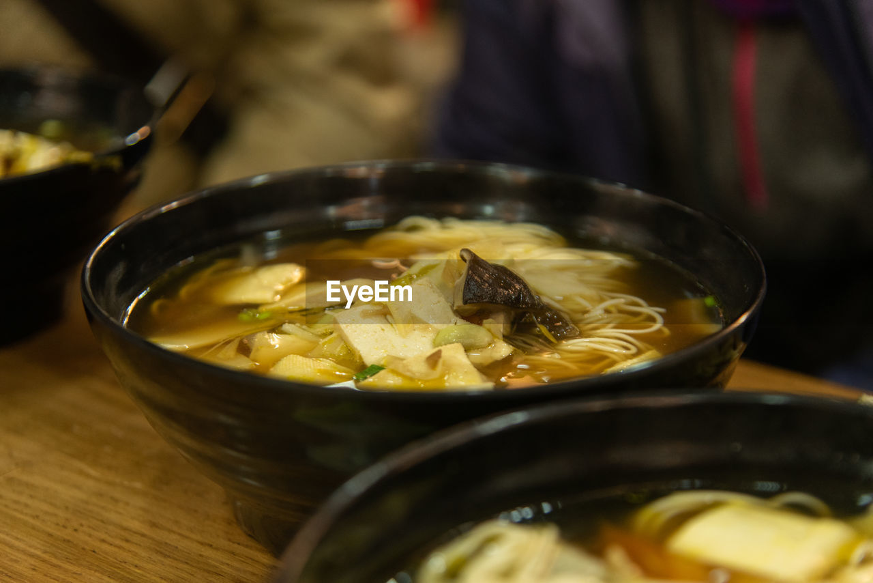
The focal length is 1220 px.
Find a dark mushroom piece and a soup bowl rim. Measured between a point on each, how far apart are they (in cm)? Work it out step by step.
Dark mushroom piece: at (507, 295), depth ~ 40.3 cm
Soup bowl rim: at (404, 395), depth ~ 31.2 cm
Offset in the image plane ~ 4.0 cm
Depth offset = 40.3 - 31.2 = 9.1 cm
Straight-line distance = sqrt(offset in the image plane**2 + depth offset**2) = sqrt(4.0**2 + 9.1**2) = 9.9 cm
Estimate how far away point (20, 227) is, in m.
0.467
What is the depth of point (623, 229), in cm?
46.7
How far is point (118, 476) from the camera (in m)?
0.430
